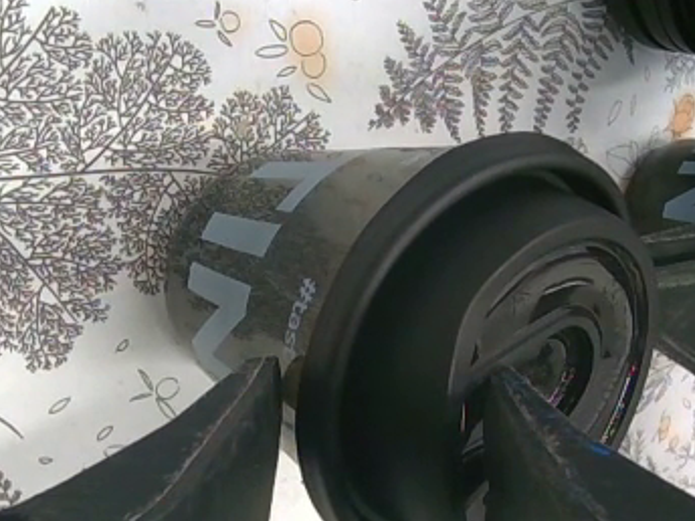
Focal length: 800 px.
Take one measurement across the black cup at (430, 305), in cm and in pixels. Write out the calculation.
Actual size ≈ 7.7 cm
Edge pixels: (290, 419), (600, 170)
Apparent size = √((600 − 290)² + (419 − 170)²) = 398 px
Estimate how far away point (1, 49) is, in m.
0.17
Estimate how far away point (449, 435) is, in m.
0.13
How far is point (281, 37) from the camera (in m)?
0.22
